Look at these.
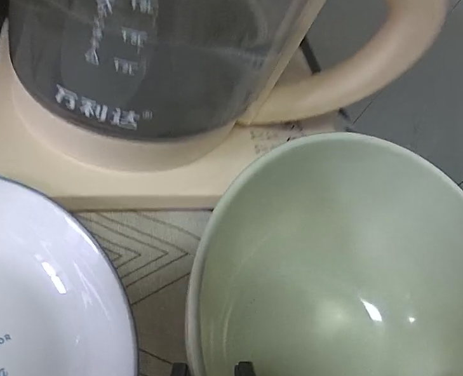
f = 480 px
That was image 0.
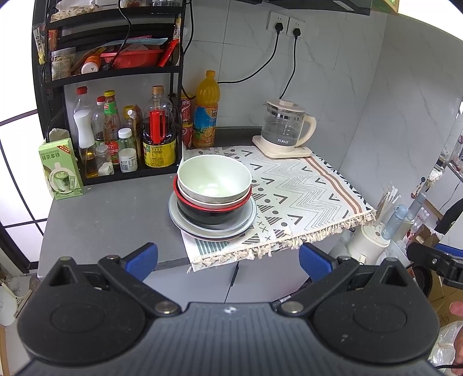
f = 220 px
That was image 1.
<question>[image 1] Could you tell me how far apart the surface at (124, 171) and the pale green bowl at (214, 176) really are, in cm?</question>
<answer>roughly 29.2cm</answer>
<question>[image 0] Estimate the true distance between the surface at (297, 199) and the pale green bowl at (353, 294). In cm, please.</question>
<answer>roughly 5.8cm</answer>
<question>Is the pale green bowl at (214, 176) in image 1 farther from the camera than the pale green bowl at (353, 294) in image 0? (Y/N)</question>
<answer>Y</answer>
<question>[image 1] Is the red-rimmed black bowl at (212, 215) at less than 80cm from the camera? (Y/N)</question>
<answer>Y</answer>
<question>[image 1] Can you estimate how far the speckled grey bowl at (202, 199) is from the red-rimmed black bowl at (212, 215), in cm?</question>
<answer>roughly 4.5cm</answer>
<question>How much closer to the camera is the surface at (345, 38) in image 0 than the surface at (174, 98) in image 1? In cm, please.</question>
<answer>14.3cm</answer>
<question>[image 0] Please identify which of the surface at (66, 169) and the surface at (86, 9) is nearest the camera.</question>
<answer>the surface at (86, 9)</answer>
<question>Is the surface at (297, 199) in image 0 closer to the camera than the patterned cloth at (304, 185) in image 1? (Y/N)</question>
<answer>Y</answer>
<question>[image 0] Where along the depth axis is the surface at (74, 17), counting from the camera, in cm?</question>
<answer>roughly 17.3cm</answer>
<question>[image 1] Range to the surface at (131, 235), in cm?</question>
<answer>roughly 45.3cm</answer>
